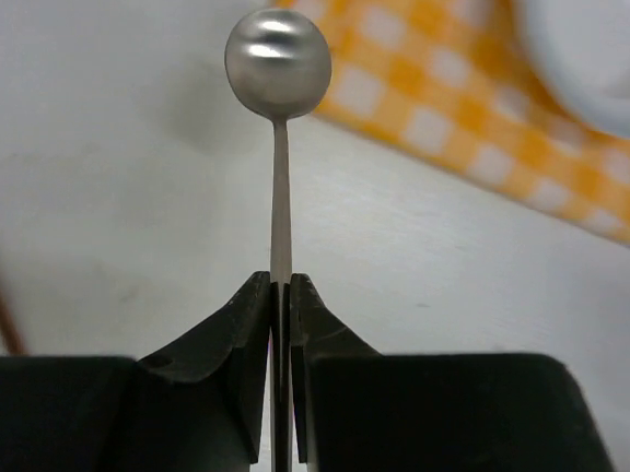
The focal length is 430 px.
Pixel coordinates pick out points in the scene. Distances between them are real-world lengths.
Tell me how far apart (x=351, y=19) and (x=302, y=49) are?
0.422 feet

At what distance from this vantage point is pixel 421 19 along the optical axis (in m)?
0.28

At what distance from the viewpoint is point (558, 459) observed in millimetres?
30

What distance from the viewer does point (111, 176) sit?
0.23 m

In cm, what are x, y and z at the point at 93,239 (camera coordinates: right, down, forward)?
(-12.2, 0.2, 23.1)

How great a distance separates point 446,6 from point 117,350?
297 mm

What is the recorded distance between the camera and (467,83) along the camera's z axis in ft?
0.93

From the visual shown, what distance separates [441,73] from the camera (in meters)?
0.28

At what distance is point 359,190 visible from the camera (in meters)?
0.28

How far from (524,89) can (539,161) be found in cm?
5.2

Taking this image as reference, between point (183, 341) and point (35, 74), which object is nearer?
point (183, 341)

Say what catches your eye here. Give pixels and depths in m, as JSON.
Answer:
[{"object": "spoon", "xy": [278, 69], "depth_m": 0.153}]

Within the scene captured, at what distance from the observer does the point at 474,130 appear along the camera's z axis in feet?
0.92

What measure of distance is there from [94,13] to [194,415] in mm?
256

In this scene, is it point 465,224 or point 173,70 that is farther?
point 465,224

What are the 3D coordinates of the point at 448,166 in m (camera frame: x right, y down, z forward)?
(0.088, -0.046, 0.283)

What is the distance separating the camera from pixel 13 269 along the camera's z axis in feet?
0.72

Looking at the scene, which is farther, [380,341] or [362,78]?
[380,341]
